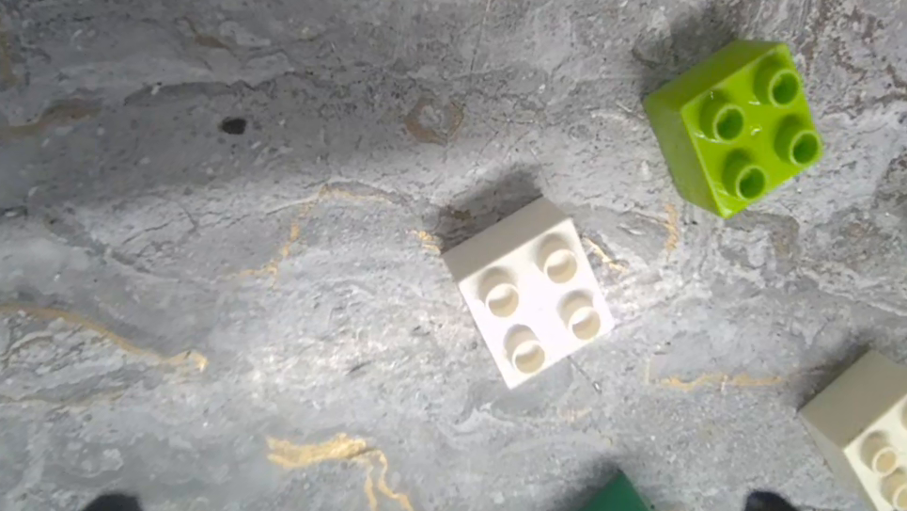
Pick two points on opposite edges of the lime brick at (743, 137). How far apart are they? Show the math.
Physical size: about 3.5 cm
Edge pixels: (698, 65), (775, 186)
Apparent size = sqrt((775 - 698)^2 + (186 - 65)^2) = 143 px
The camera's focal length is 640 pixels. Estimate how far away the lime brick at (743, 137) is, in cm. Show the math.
Distance = focal length * physical size / apparent size = 640 * 3.5 / 143 = 15.7 cm
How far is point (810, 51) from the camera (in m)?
0.18
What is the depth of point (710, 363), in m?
0.20
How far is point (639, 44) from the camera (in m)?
0.17
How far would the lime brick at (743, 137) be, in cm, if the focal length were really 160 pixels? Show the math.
Distance = focal length * physical size / apparent size = 160 * 3.5 / 143 = 3.9 cm
